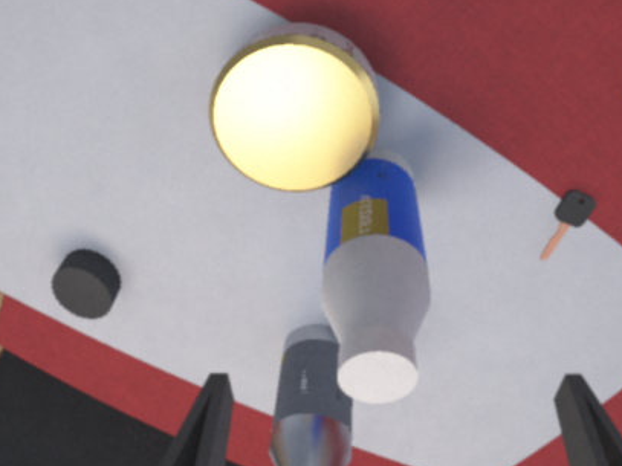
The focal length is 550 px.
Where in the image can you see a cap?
[86, 283]

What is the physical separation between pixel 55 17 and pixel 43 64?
31mm

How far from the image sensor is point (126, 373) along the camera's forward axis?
1.433 feet

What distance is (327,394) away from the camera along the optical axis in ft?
1.09

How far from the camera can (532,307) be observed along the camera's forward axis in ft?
1.19

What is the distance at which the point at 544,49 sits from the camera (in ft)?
0.86

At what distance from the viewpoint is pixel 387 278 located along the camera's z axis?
0.21 m

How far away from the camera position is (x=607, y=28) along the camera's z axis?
249mm

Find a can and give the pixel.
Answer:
(295, 107)

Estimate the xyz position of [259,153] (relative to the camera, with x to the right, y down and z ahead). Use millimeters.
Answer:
(-26, -40, 273)

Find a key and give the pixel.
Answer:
[569,216]

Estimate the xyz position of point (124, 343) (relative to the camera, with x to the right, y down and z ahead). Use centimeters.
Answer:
(-15.0, 8.6, 41.4)

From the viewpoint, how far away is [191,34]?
274 mm

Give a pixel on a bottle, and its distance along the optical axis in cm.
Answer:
(376, 277), 21.4 cm

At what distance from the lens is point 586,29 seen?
251 mm
